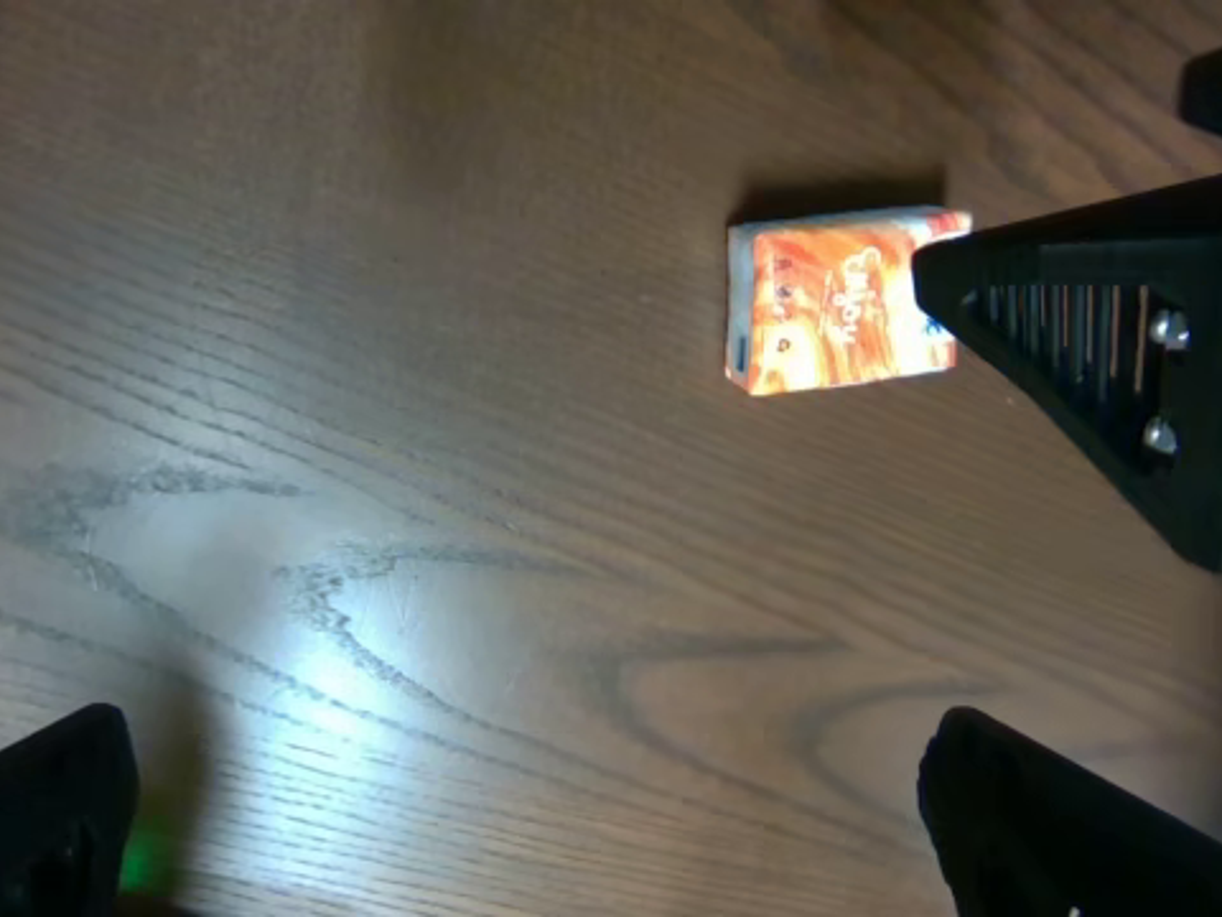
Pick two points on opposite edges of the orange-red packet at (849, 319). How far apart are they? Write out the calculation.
Real size ≈ 5.3 cm
Edges: (840, 217), (856, 382)
Size in pixels = √((856 - 840)² + (382 - 217)²) = 166 px
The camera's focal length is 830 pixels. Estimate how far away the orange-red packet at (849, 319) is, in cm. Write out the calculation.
Distance = focal length · real size / size in pixels = 830 · 5.3 / 166 = 26.5 cm
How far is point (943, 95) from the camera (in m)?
0.27
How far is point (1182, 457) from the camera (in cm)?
13.3
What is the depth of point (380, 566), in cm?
29.2
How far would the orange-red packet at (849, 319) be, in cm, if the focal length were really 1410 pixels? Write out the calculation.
Distance = focal length · real size / size in pixels = 1410 · 5.3 / 166 = 45.0 cm
